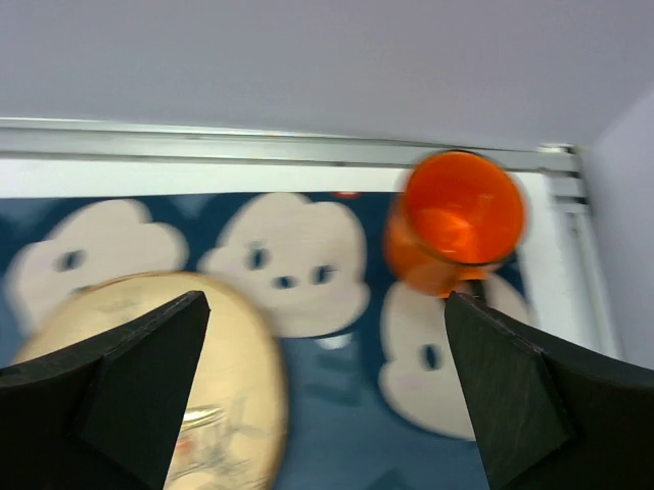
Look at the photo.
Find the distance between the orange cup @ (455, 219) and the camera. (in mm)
The camera is 347 mm from the orange cup @ (455, 219).
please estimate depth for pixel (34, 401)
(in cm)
Its depth is about 6.3 cm.
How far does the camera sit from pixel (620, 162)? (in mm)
365 mm or so.
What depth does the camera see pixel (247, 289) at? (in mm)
That's 332 mm.
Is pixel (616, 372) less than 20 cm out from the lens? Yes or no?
Yes.
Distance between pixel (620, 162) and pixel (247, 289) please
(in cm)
Looks like 35.5 cm.
